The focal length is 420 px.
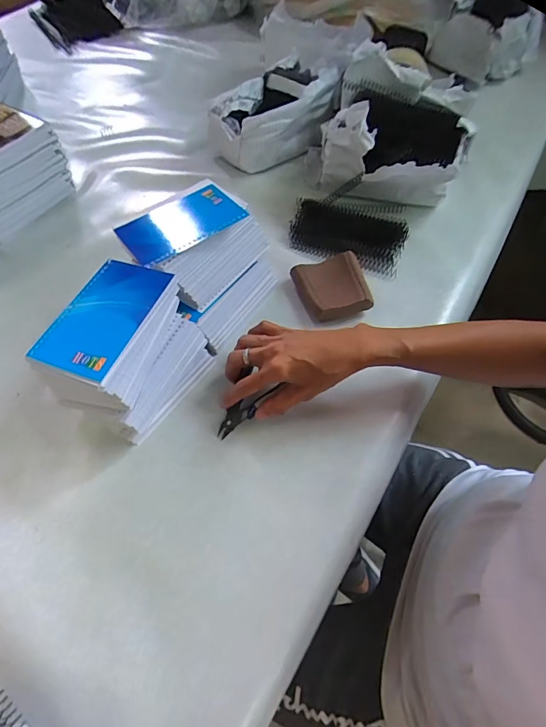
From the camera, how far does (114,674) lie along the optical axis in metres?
0.335

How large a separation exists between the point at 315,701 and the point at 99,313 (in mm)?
484

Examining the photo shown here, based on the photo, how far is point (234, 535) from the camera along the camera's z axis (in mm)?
395

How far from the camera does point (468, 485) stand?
21.16 inches

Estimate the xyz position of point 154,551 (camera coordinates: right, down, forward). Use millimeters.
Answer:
(-109, 173, 387)

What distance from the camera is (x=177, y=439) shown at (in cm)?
44.2

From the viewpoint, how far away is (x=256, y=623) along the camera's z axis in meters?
0.359

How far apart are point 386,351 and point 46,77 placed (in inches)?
38.26

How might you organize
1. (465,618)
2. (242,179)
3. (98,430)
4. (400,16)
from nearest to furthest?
(465,618) < (98,430) < (242,179) < (400,16)

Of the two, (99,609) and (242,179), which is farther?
(242,179)

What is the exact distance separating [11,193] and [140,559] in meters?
0.520

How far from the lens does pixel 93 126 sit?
2.559 ft

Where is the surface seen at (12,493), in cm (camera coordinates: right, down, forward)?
(-25.8, 12.9, 41.7)

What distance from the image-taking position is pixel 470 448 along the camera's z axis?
1410mm

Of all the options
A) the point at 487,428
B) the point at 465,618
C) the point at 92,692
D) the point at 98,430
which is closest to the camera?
the point at 92,692

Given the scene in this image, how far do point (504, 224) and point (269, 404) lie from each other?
0.504 m

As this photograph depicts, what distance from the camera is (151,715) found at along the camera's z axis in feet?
1.051

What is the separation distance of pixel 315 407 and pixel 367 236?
28.2cm

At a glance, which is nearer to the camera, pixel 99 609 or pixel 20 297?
pixel 99 609

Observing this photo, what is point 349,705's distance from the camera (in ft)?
1.506

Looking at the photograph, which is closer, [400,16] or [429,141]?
[429,141]

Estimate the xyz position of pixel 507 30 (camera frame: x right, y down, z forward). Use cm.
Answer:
(43.5, -61.8, 76.4)

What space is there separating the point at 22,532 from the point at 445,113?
738mm
